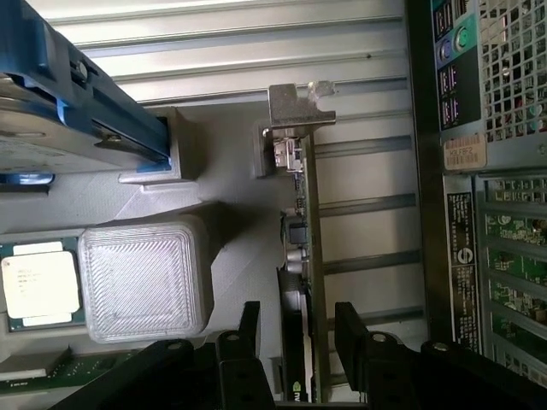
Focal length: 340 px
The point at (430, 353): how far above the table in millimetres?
130
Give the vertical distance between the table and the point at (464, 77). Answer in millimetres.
46
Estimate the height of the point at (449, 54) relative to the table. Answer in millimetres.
35
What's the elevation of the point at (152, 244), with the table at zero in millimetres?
142
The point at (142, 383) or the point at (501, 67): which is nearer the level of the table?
point at (501, 67)
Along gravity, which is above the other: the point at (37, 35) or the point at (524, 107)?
point at (37, 35)
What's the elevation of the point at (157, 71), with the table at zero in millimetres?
0
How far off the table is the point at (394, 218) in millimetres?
0
